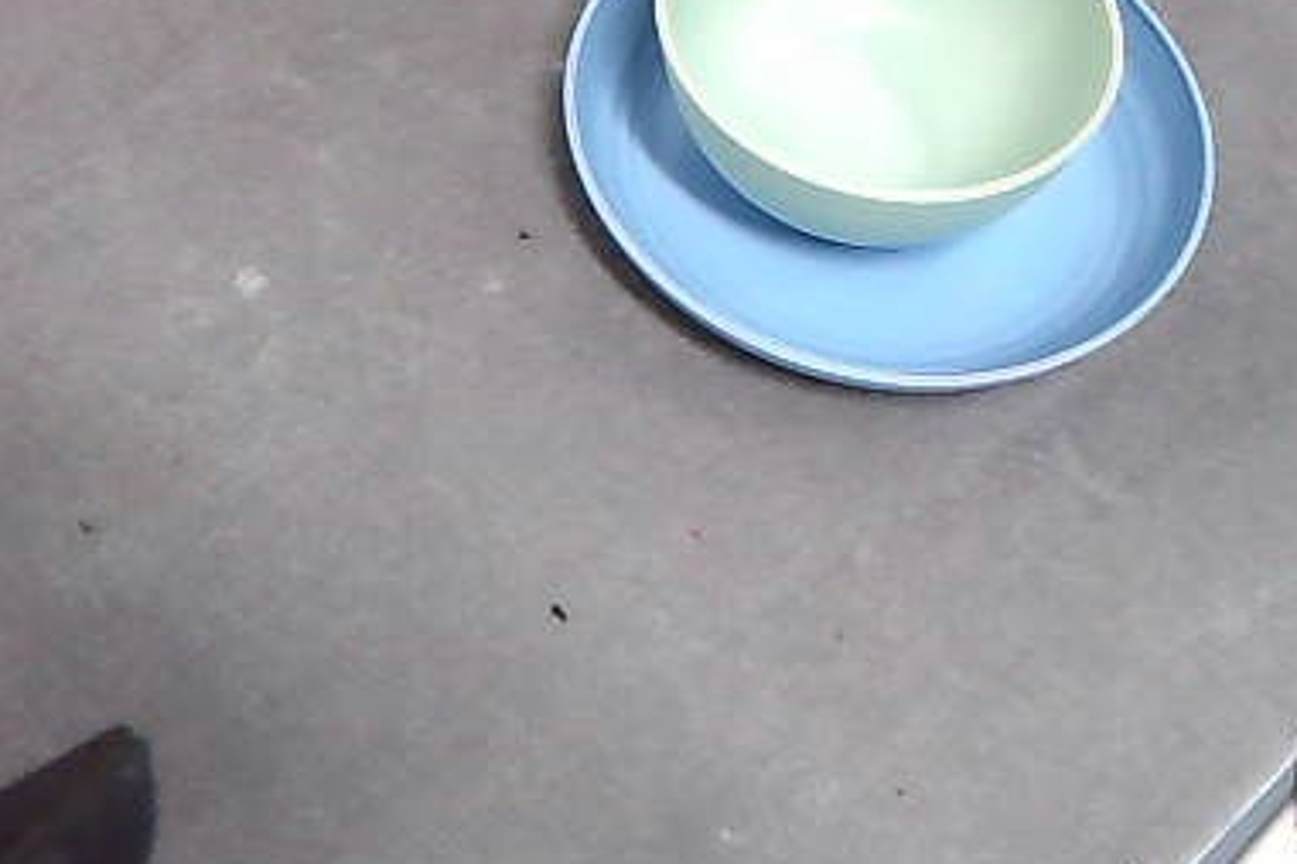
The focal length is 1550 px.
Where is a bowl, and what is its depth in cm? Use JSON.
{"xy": [892, 39], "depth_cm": 50.8}
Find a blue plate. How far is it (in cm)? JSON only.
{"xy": [1022, 295], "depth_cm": 46.0}
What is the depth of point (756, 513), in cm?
42.1
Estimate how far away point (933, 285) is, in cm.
45.9
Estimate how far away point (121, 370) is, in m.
0.428
